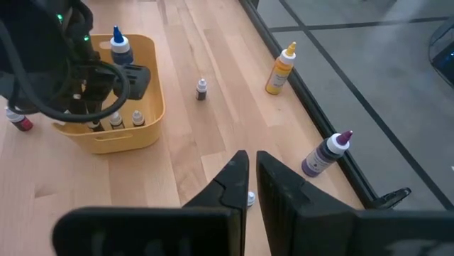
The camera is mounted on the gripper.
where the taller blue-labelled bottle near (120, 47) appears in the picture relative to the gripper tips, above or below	Above.
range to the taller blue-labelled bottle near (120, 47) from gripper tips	0.35 m.
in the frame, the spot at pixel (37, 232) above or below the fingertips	Below.
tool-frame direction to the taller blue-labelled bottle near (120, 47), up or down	Up.
